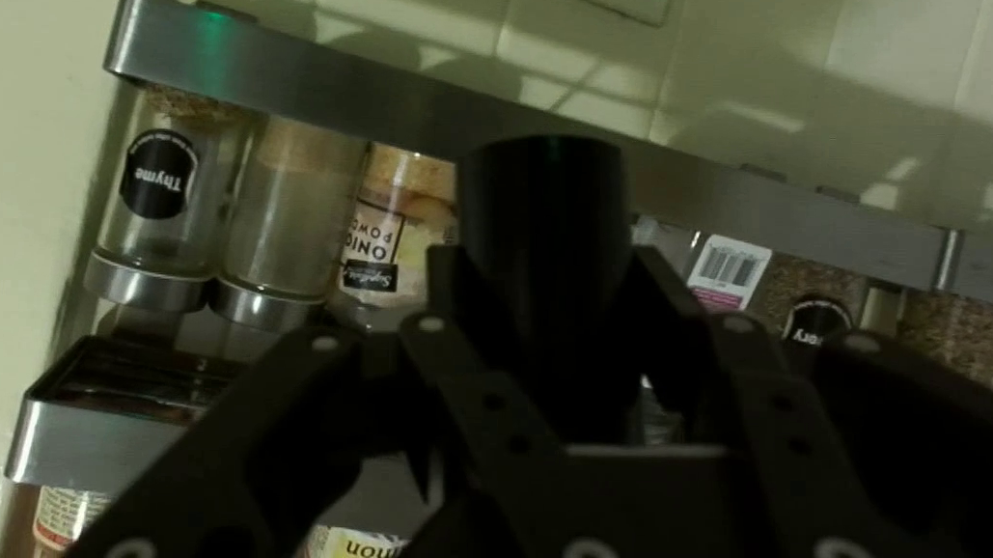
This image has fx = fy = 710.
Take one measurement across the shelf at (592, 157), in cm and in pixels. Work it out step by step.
True span ≈ 30.2 cm
Edges: (112, 27), (940, 252)
Span in pixels = √((940 - 112)² + (252 - 27)²) = 858 px
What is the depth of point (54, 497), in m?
0.24
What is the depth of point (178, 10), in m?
0.20
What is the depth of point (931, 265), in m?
0.27
